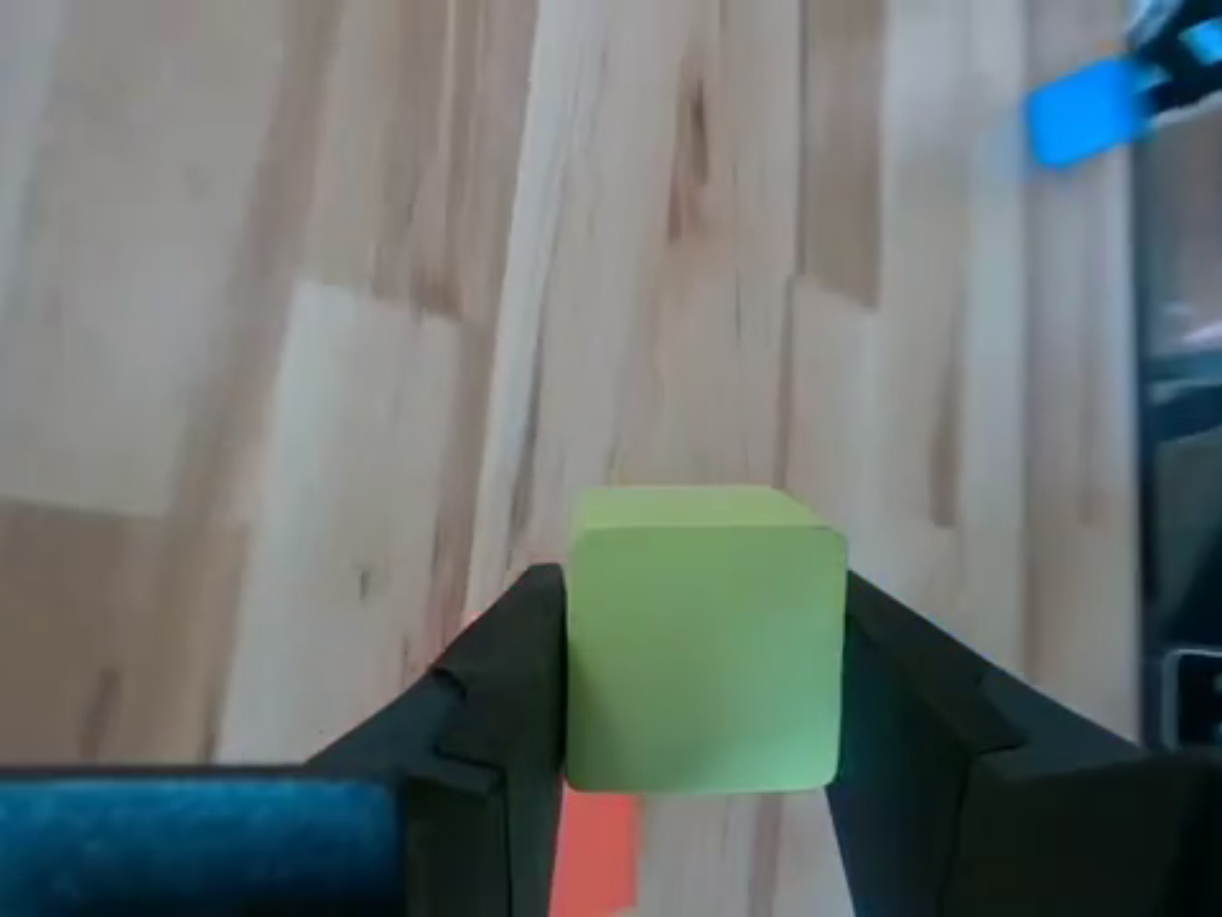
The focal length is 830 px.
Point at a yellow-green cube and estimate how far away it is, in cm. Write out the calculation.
Pixel: (703, 635)
Edges: (568, 640), (843, 640)
Size in the image = 843 - 568 = 275 px
Real size ≈ 2.9 cm
Distance from the camera = focal length * real size / size in the image = 830 * 2.9 / 275 = 8.8 cm
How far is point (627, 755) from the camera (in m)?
0.09
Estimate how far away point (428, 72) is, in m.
0.18
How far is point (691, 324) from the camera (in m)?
0.21
